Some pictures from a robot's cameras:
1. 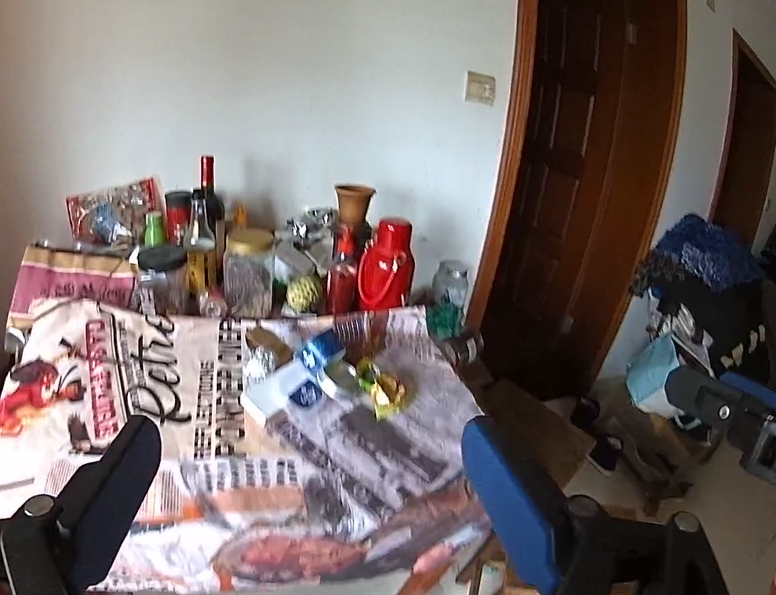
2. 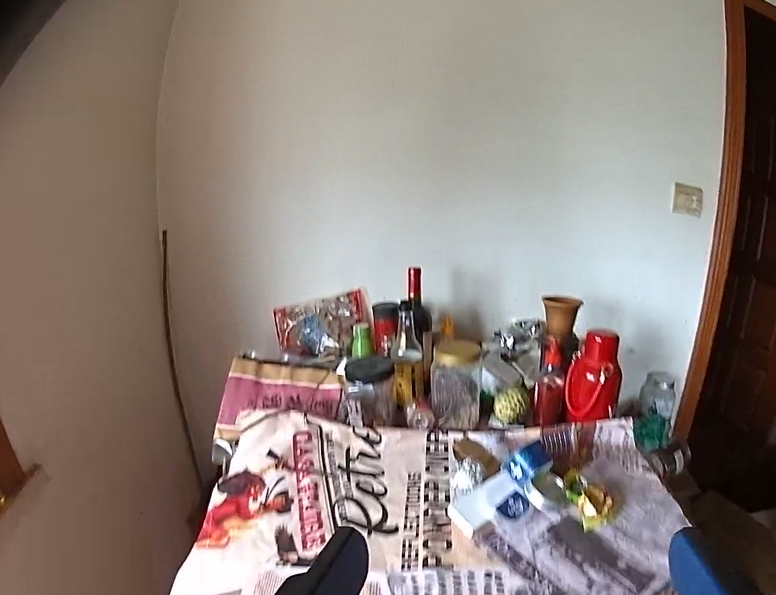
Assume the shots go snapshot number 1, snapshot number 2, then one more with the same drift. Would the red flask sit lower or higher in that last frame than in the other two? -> lower
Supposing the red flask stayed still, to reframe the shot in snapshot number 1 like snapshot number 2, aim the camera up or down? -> up
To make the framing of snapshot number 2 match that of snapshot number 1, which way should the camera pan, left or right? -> right
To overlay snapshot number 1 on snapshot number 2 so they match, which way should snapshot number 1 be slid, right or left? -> right
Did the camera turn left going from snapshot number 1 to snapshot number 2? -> yes
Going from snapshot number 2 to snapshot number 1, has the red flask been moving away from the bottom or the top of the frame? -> the bottom
